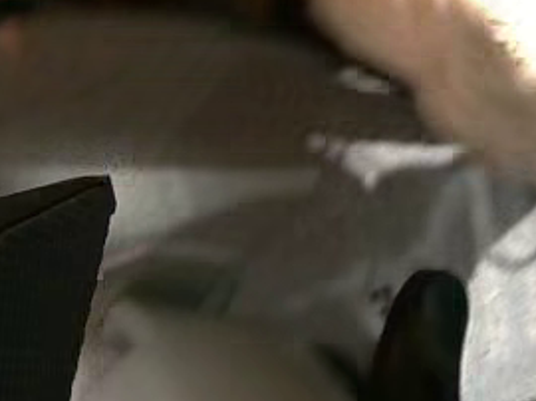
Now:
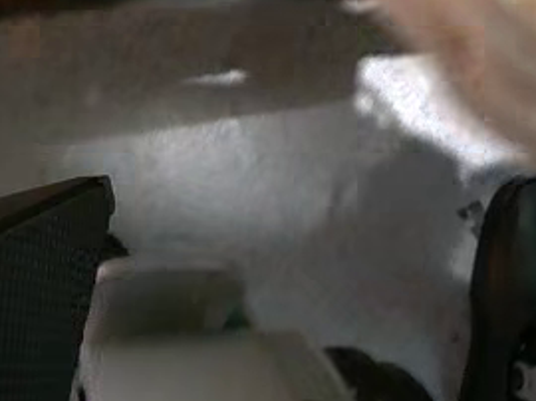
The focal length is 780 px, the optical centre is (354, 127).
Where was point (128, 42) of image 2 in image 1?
[94, 84]
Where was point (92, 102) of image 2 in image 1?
[50, 132]
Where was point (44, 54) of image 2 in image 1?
[14, 81]
